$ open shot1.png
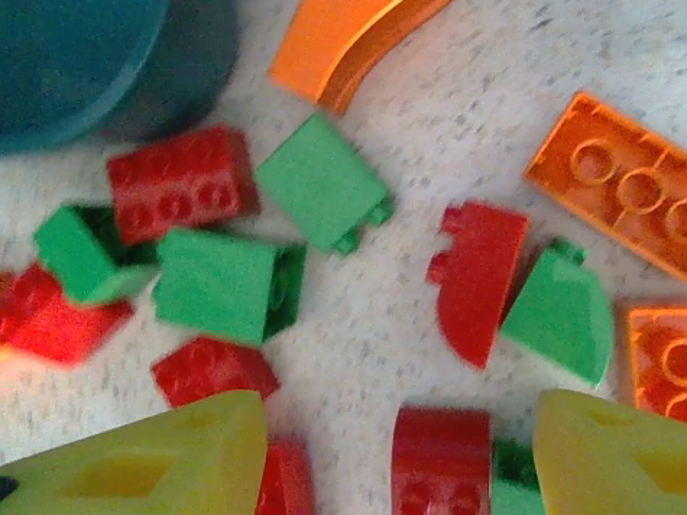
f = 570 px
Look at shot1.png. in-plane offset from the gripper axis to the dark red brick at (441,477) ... 1.5 centimetres to the right; 8.4 centimetres down
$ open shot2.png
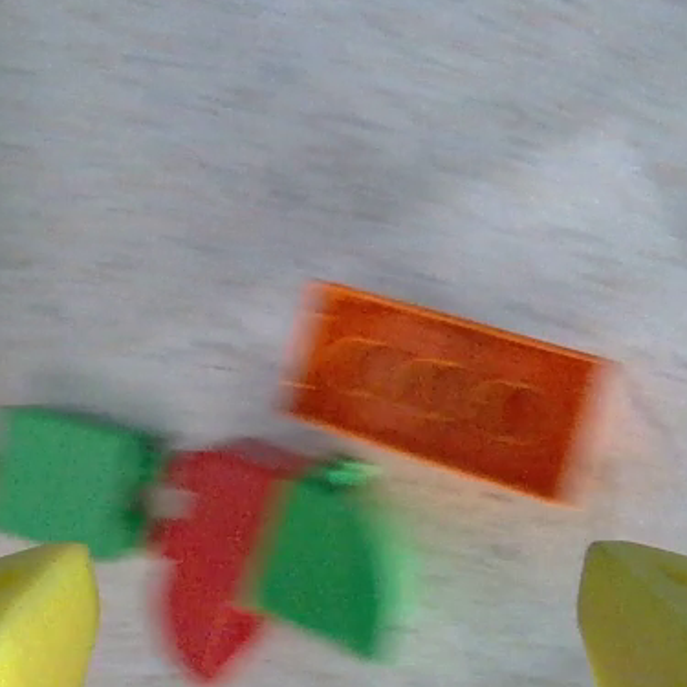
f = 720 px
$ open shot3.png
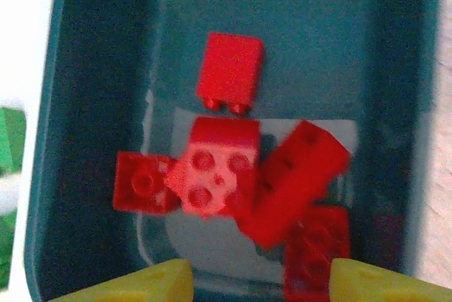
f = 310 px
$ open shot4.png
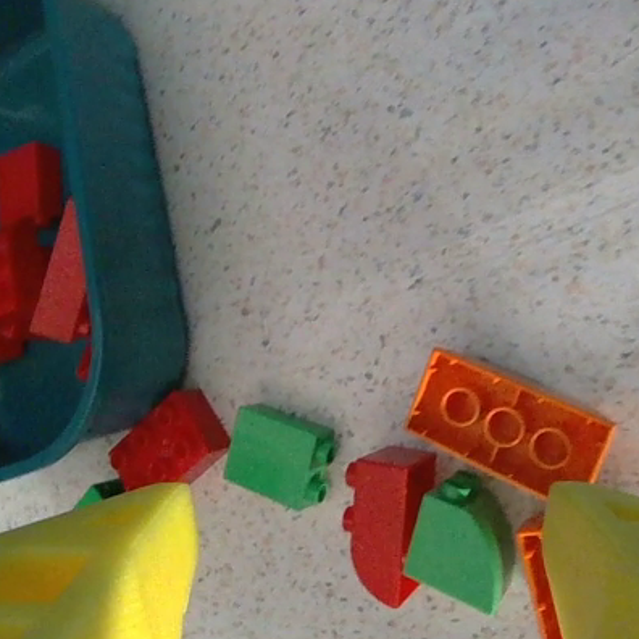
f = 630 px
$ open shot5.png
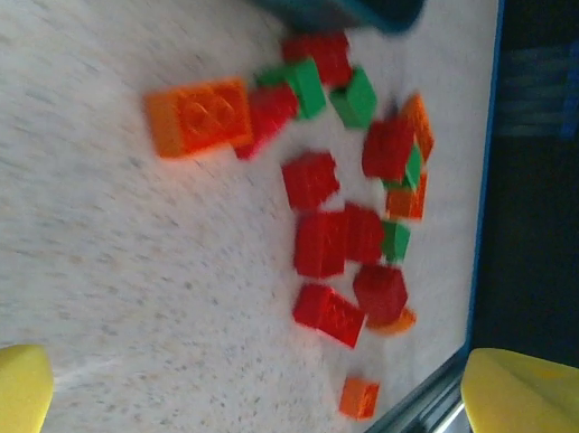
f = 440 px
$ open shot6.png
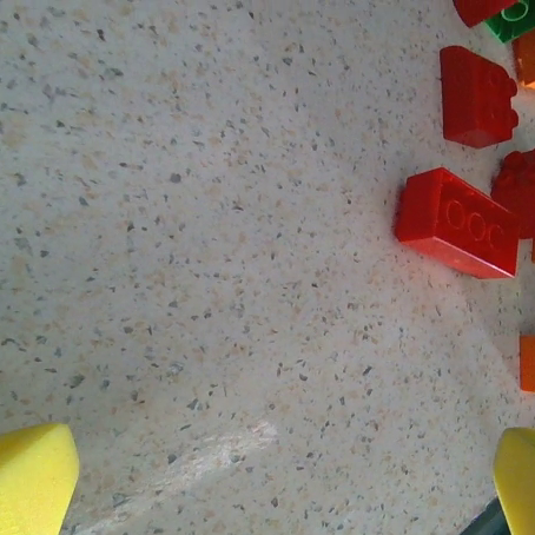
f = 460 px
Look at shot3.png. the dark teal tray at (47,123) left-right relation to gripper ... Left
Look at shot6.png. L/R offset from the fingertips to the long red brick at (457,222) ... 7.5 centimetres to the right
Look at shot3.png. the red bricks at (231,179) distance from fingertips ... 5.2 centimetres
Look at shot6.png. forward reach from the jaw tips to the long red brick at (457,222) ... 12.4 centimetres
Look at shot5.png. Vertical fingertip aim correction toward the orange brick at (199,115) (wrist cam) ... Up
